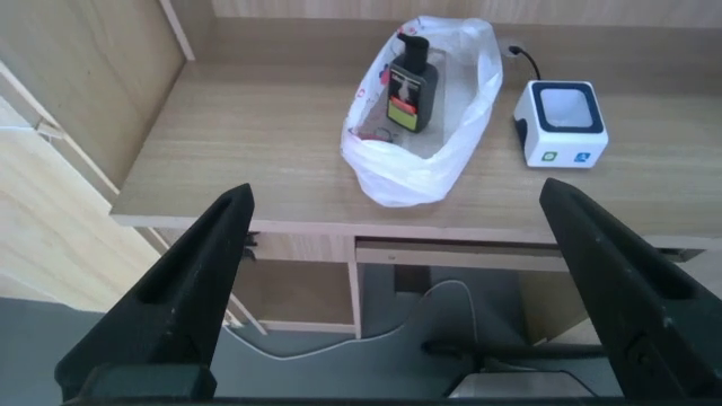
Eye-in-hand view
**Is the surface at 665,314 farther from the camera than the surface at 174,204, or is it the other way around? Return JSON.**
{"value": "surface at 174,204"}

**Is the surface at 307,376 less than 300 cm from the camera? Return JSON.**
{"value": true}

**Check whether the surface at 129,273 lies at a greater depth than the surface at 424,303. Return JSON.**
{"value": false}

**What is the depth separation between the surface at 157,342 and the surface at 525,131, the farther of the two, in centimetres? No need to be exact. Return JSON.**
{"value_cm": 46}

